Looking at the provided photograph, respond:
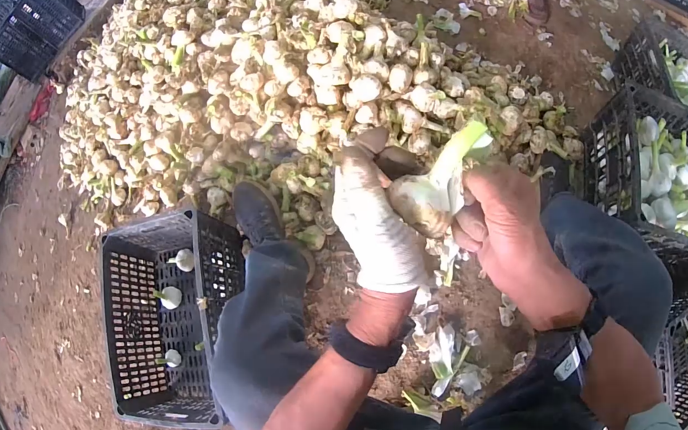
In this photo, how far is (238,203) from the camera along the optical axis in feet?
2.475

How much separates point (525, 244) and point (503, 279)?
45mm

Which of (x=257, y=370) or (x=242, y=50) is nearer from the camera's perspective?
(x=257, y=370)

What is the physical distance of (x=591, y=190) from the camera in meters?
0.665

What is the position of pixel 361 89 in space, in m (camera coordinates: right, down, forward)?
(0.037, -0.249, 0.642)

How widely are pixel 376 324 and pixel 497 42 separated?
961 millimetres

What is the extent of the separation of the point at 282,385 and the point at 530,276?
256 mm

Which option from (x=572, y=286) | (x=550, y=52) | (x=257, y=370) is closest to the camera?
(x=572, y=286)

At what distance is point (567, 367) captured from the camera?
0.686 feet

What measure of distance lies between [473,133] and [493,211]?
0.062 m

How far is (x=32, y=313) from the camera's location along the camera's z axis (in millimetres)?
936

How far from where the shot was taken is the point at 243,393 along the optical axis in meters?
0.302

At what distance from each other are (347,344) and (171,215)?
20.77 inches

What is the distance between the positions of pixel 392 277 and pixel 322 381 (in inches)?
4.40

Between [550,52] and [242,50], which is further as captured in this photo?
[550,52]

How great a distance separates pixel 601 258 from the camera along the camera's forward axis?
35.2 cm

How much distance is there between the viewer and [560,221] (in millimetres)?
540

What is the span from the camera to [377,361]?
0.892 feet

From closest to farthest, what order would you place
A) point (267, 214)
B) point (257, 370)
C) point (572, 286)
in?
1. point (572, 286)
2. point (257, 370)
3. point (267, 214)

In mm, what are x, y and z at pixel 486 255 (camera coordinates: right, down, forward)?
(123, 34, 272)

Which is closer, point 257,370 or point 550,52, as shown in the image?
point 257,370

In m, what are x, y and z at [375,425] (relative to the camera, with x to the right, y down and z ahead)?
(0.045, 0.276, 0.384)

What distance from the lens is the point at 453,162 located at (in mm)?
262
